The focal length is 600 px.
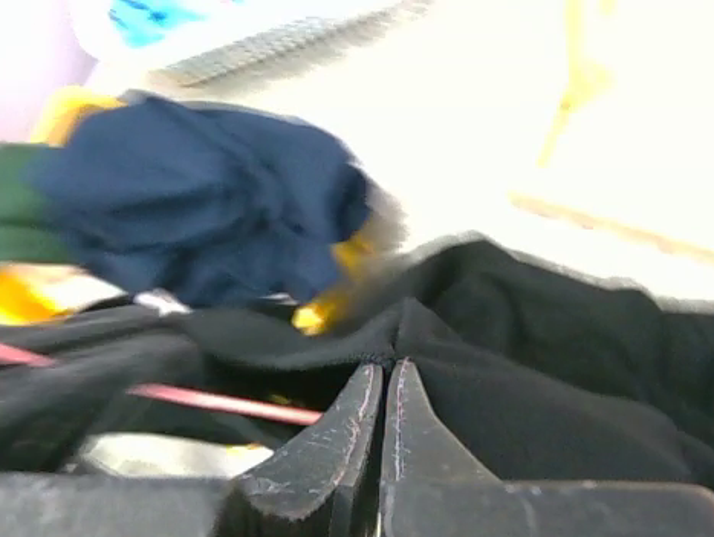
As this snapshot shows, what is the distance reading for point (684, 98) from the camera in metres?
0.479

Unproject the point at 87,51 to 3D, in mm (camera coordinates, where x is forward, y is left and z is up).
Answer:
(762, 322, 260)

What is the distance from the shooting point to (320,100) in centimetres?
61.3

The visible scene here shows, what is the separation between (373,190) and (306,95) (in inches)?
5.30

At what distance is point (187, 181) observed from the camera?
47.7cm

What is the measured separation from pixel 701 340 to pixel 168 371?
360 millimetres

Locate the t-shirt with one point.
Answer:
[551, 381]

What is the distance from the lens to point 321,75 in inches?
24.43

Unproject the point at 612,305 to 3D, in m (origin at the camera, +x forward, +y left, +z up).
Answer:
(0.405, -0.178, -0.025)

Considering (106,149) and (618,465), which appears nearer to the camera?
(618,465)

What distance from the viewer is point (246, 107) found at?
2.109ft

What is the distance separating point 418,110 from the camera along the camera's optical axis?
22.44 inches

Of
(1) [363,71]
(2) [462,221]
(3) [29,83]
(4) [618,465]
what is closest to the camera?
(4) [618,465]

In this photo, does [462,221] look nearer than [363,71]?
Yes

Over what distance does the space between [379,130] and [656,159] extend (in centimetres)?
24.8

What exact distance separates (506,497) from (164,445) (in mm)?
582

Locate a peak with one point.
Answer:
[410, 331]

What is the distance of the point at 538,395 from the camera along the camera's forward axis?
202 mm

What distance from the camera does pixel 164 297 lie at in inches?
21.42
